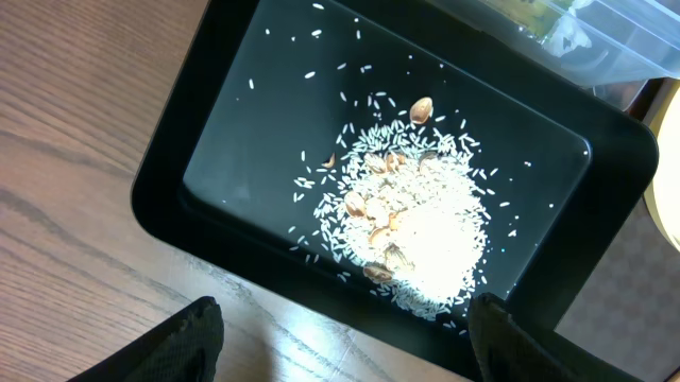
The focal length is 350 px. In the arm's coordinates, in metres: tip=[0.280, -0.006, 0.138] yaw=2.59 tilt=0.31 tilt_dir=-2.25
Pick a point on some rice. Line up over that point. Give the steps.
Rice: pixel (425, 227)
Going straight down, the gripper lands at: (332, 209)
Gap right in the picture ≈ 0.065 m
Gap up in the picture ≈ -0.013 m
Picture right, in the arm's axes = (cos(yaw), sin(yaw)) = (cos(2.59), sin(2.59)) = (-0.852, 0.524)
Picture up, in the arm's axes = (-sin(yaw), cos(yaw)) = (-0.524, -0.852)
Move = gap right · picture right + gap up · picture up = 0.065 · (-0.852, 0.524) + (-0.013) · (-0.524, -0.852) = (-0.049, 0.045) m
Target = tip + move = (0.280, -0.006) + (-0.049, 0.045) = (0.231, 0.039) m
Distance to move = √((-0.049)² + 0.045²) = 0.067 m
Lined up before moving (within 0.02 m)? 0.067 ≥ 0.02, so no
